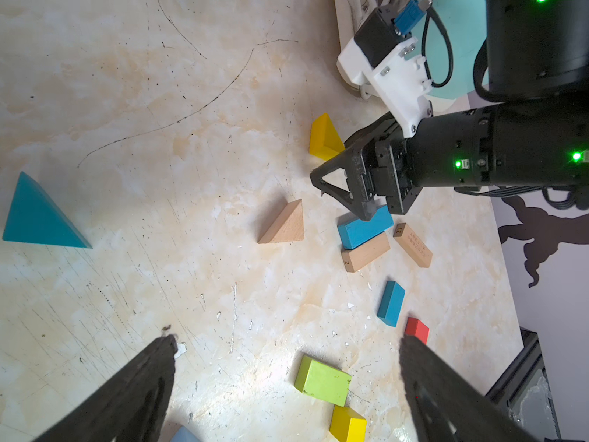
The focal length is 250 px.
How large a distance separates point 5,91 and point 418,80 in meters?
0.31

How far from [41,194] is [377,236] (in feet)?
1.08

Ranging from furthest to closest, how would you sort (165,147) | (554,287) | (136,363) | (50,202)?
(554,287), (165,147), (50,202), (136,363)

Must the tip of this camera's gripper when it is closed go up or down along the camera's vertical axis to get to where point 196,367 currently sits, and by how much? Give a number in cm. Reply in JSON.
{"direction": "down", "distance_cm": 7.0}

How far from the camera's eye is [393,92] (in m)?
0.20

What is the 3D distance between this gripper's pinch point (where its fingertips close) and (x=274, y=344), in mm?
174

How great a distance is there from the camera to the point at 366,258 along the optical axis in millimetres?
318

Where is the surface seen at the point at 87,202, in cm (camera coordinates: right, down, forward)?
(-15.9, -1.4, 18.1)

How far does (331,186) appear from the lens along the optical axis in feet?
0.86

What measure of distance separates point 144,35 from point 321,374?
354 mm

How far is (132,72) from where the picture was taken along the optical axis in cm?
20.6

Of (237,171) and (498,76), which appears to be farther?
(237,171)

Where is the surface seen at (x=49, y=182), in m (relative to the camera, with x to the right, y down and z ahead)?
(-0.179, -0.026, 0.169)

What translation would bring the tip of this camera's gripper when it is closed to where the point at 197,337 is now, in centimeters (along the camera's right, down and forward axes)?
(-8.1, 4.8, 11.8)

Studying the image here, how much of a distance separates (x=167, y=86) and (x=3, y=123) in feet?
0.39

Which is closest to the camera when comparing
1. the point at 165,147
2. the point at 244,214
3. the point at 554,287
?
the point at 165,147

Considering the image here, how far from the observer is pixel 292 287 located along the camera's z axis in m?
0.27

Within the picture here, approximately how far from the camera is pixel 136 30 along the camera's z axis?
0.21 m

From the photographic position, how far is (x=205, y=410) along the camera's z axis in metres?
0.21

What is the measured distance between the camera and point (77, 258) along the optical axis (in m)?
0.17

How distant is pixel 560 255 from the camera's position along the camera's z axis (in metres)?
0.56

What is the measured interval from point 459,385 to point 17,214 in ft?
0.75

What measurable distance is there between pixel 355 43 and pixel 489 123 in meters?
0.12

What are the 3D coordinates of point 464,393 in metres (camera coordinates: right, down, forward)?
(0.044, 0.042, 0.069)

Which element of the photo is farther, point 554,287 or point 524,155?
point 554,287

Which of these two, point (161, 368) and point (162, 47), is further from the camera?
point (162, 47)

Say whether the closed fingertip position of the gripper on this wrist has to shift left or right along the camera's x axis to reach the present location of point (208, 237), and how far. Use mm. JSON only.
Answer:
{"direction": "left", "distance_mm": 76}
